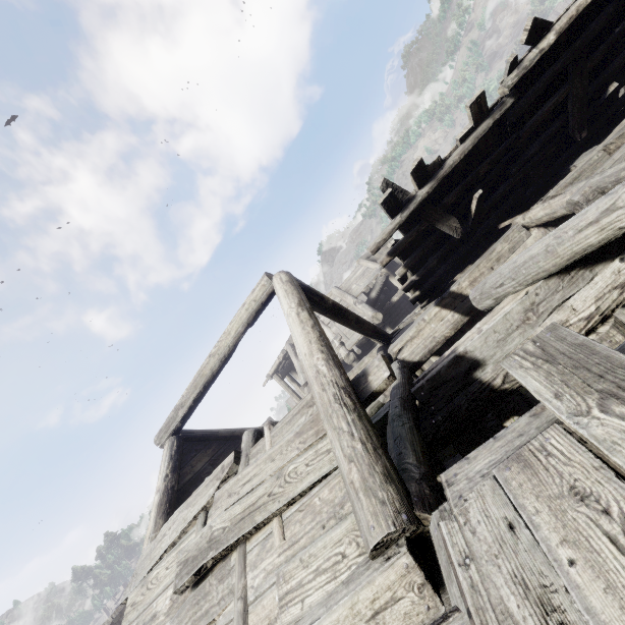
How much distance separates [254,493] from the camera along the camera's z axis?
3.77 m

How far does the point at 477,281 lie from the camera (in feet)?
25.7

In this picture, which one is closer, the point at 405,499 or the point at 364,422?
the point at 405,499

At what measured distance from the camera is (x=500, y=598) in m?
1.54

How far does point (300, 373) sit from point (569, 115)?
13909 millimetres

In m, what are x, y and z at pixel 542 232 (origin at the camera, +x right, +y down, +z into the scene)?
(5.32, -1.85, 7.48)

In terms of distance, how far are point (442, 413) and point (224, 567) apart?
3150 millimetres

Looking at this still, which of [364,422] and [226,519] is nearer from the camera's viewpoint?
[364,422]

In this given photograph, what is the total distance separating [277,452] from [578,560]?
10.4ft

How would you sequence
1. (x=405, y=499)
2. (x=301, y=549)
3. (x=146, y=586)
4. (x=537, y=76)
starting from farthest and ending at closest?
(x=537, y=76) → (x=146, y=586) → (x=301, y=549) → (x=405, y=499)

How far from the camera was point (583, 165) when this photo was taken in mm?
7151

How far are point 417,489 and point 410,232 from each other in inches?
241

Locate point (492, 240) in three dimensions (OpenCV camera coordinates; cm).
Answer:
(520, -207, 934)

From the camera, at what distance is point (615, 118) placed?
871 centimetres

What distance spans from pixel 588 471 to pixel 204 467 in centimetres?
783

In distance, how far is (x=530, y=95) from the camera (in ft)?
21.6

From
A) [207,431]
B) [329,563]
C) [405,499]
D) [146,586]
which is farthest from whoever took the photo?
[207,431]

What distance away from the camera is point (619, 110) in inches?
327

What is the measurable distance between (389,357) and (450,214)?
391cm

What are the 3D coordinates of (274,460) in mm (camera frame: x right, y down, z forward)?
(-458, 1792, 3960)

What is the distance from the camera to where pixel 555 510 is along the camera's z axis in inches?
62.4

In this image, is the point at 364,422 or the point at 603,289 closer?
the point at 364,422

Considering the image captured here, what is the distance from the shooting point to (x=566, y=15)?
5.83 metres
